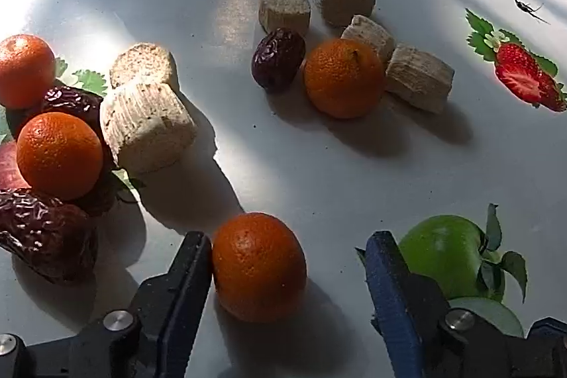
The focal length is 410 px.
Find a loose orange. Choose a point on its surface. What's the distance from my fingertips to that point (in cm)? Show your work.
Where the fingertips would meet: pixel (289, 241), depth ≈ 13.1 cm
Loose orange: pixel (260, 266), depth ≈ 10.4 cm
Ahead = object depth - fingertip depth = 10.4 - 13.1 = -2.7 cm
Right of the fingertips ≈ -0.8 cm
Down from the fingertips ≈ 0.0 cm
Straight-line distance = √(ahead² + right² + down²) = √((-2.7)² + (-0.8)² + 0.0²) = 2.8 cm
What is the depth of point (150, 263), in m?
0.127
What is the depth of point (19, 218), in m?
0.100
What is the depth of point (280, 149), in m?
0.164
